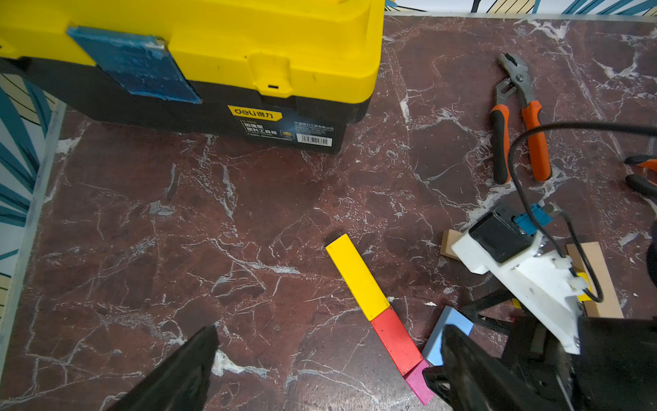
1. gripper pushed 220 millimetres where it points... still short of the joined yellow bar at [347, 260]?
no
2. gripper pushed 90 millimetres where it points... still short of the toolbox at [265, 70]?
yes
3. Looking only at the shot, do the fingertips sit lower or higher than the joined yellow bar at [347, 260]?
The fingertips are lower in the shot.
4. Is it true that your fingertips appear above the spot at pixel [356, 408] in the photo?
Yes.
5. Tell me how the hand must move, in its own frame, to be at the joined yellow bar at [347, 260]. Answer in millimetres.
Move 23 millimetres right, 86 millimetres down and 149 millimetres forward.
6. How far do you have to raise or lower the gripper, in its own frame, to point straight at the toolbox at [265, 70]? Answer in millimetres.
In the gripper frame, the vertical correction needed to align with the toolbox at [265, 70] is 94 millimetres up.
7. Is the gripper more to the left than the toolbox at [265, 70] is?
no
